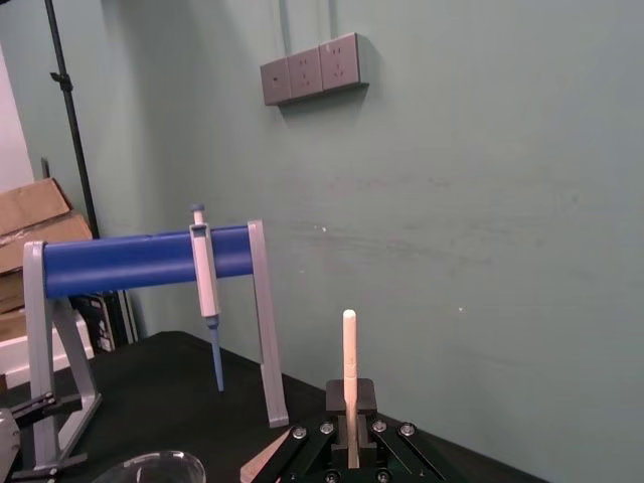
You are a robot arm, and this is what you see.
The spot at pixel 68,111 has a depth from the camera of 39.8 inches.
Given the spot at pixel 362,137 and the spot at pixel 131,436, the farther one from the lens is the spot at pixel 362,137.
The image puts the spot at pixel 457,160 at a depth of 27.0 inches.
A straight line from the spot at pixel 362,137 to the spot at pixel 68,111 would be 30.7 inches long.
